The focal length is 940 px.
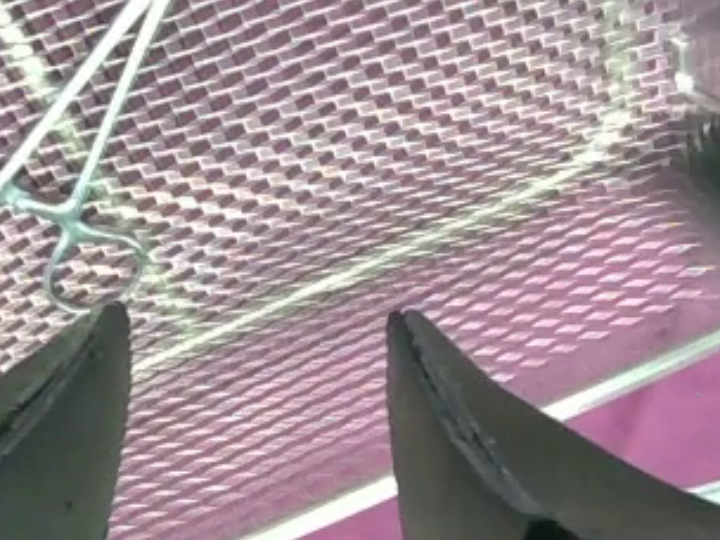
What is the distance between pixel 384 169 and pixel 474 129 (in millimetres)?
29

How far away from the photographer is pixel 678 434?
0.44 meters

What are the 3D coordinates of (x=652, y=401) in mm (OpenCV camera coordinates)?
(124, 56, 411)

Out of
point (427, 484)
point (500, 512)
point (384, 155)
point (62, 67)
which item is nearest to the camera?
point (500, 512)

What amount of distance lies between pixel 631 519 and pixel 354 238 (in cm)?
21.9

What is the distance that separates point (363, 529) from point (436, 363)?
303 mm

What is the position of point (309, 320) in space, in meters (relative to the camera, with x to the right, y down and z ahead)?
(-0.017, 0.016, 0.301)

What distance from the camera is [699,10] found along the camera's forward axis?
0.27 meters

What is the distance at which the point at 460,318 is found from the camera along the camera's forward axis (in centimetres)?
29.3

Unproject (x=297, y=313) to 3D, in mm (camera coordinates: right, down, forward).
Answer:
(-20, 14, 300)

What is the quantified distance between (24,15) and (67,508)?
0.456 ft

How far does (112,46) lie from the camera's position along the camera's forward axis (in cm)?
22.0

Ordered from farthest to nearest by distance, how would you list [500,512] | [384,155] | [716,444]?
[716,444], [384,155], [500,512]

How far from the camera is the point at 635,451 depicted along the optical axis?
43.4 centimetres

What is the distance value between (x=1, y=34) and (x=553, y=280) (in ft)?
0.57

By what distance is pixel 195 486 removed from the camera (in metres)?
0.28

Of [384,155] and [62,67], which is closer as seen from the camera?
[62,67]

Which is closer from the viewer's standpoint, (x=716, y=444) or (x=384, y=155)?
(x=384, y=155)

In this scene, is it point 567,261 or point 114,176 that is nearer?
point 114,176

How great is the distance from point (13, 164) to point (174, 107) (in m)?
0.04

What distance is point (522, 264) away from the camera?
29.8 centimetres

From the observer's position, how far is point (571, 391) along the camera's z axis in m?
0.27

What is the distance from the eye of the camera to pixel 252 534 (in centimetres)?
26.4
